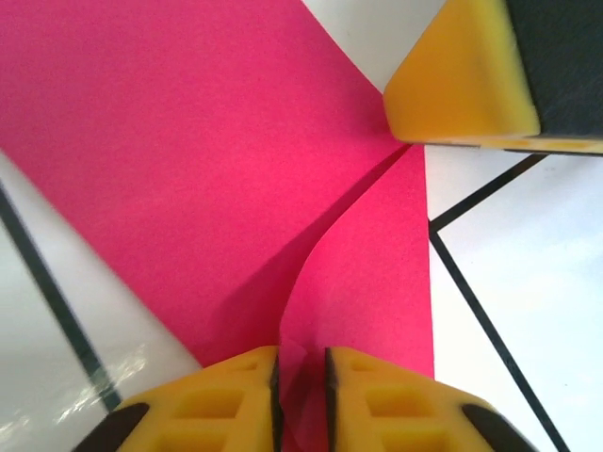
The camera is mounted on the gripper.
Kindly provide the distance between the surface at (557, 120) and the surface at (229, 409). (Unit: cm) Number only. 8.2
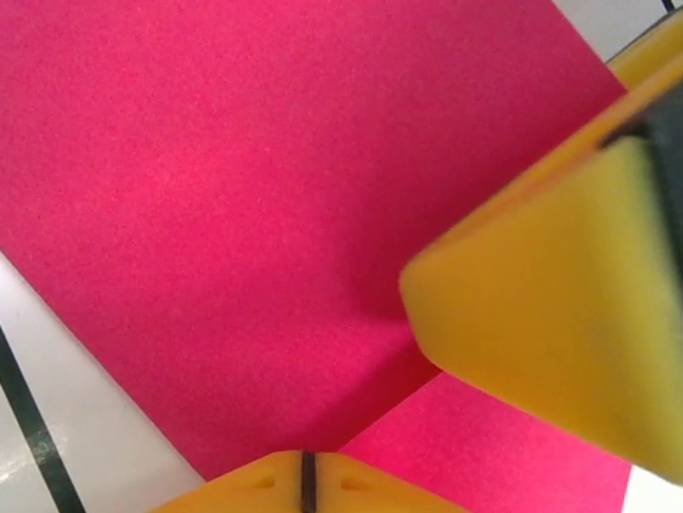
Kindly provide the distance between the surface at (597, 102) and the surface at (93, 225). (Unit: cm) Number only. 9.8
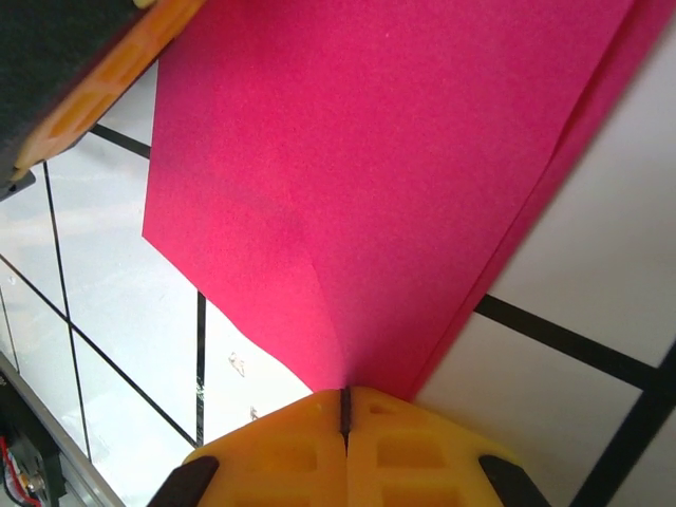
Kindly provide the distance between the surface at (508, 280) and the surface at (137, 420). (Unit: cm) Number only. 17.3
